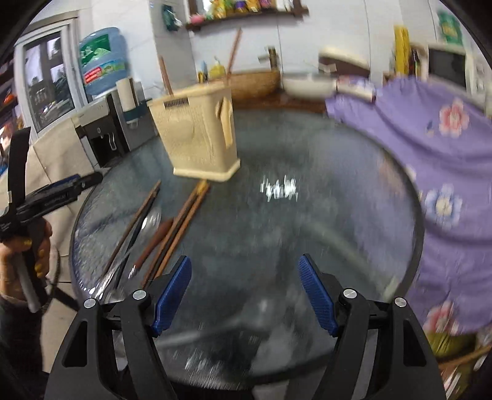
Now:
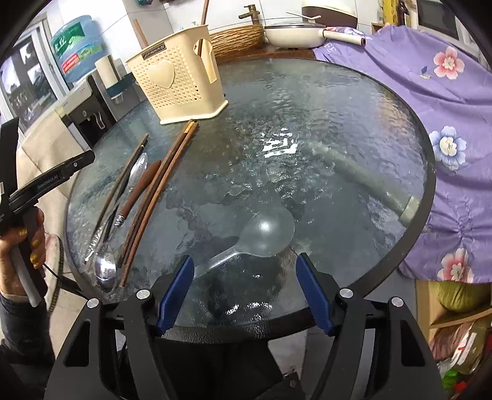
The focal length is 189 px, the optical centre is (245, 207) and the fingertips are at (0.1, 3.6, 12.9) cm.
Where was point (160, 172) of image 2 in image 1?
[173, 230]
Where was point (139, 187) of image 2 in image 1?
[152, 242]
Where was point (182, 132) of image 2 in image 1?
[194, 192]
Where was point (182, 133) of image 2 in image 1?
[195, 193]
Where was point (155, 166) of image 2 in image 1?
[168, 223]
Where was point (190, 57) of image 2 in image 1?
[210, 117]
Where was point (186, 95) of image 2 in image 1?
[202, 153]
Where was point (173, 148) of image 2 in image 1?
[185, 207]
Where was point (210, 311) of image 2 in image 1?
[207, 359]
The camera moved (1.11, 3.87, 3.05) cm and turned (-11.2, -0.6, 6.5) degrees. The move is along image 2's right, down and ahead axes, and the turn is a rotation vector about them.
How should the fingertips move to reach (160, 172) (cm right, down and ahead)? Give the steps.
Match in image 1: (173, 230)
Lens distortion: too large to triangulate
Estimated depth ≈ 21.3 cm
Right of the camera ≈ -10.5 cm
Down from the camera ≈ -4.3 cm
From the fingertips = (right, down, depth) - fingertips = (-10.5, -4.3, 21.3) - (0.1, 3.6, 12.9) = (-10.6, -7.9, 8.4) cm
Between the fingers? no
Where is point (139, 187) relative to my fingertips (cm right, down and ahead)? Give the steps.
Match in image 1: (152, 242)
Lens distortion: too large to triangulate
Estimated depth ≈ 19.5 cm
Right of the camera ≈ -12.4 cm
Down from the camera ≈ -2.3 cm
From the fingertips = (right, down, depth) - fingertips = (-12.4, -2.3, 19.5) - (0.1, 3.6, 12.9) = (-12.5, -5.9, 6.6) cm
Between the fingers? no
